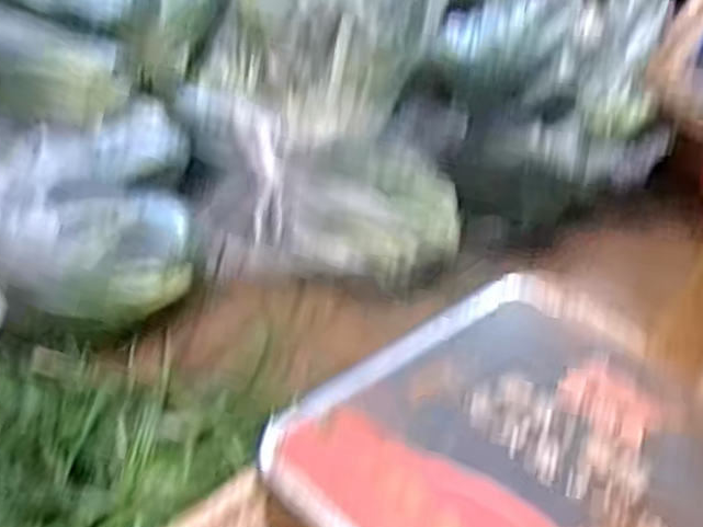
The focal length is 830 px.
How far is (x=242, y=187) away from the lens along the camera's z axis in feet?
3.769

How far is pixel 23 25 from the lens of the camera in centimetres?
108.2

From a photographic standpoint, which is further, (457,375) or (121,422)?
(121,422)

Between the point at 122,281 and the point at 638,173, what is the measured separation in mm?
778

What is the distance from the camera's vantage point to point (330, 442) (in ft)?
2.013

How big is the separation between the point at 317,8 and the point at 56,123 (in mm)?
424

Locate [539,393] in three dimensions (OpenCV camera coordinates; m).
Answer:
(0.151, 0.105, 0.668)

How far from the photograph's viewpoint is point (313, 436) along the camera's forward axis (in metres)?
0.615

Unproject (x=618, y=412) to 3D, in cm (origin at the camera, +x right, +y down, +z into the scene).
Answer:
(21.2, 11.9, 66.0)

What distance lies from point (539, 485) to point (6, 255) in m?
0.662

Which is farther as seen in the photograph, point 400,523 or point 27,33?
point 27,33

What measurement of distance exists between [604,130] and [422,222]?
1.159 feet

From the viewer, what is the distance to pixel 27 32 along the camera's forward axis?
3.551 ft

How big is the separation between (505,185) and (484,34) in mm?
217

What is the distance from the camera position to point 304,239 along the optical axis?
114.1 cm

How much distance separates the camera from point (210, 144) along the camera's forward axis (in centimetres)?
116.1

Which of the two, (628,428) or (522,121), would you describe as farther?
(522,121)

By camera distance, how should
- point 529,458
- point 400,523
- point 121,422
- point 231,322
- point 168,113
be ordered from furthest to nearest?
point 168,113
point 231,322
point 121,422
point 529,458
point 400,523

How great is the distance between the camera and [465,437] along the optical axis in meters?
0.629

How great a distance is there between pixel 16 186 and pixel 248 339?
33.3 centimetres

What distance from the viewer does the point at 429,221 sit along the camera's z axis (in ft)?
3.726

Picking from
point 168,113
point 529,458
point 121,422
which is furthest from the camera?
point 168,113

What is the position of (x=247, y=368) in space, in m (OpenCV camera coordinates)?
(-0.127, 0.128, 1.005)
